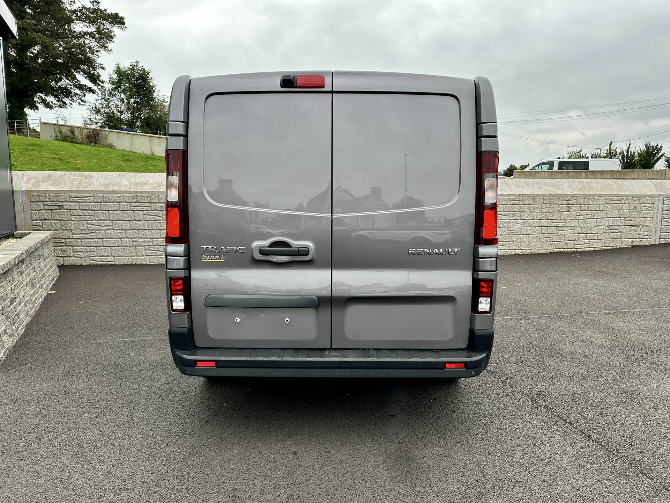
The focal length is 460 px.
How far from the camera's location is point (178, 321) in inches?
115

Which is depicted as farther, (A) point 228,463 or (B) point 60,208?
(B) point 60,208

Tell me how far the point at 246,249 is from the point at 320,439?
1.38 meters

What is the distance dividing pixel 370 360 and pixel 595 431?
68.5 inches

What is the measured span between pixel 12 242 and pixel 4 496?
5.52m

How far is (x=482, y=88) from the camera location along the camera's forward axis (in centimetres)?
289

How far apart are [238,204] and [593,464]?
2.70 m

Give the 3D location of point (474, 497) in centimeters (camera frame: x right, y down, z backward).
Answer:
(76, 134, -249)

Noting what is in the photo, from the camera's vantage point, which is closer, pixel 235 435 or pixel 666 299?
pixel 235 435

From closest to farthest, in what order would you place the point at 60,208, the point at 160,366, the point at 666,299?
the point at 160,366
the point at 666,299
the point at 60,208

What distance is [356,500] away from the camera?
2.47 meters

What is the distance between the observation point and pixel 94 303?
6660 mm

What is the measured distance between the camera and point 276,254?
2.86 metres

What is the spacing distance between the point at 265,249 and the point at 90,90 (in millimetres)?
40226

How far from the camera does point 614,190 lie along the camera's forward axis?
11047mm

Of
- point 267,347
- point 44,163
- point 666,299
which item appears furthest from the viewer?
point 44,163

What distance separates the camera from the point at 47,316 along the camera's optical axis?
5.93 m

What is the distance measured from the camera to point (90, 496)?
2492mm

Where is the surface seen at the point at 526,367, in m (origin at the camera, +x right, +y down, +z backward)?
(1.84, 1.12, -4.43)

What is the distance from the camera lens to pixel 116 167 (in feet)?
57.1

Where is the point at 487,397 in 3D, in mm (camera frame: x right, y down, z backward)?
(1251, 1194, -3756)

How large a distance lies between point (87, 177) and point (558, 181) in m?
10.3

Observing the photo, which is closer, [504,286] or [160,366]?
[160,366]
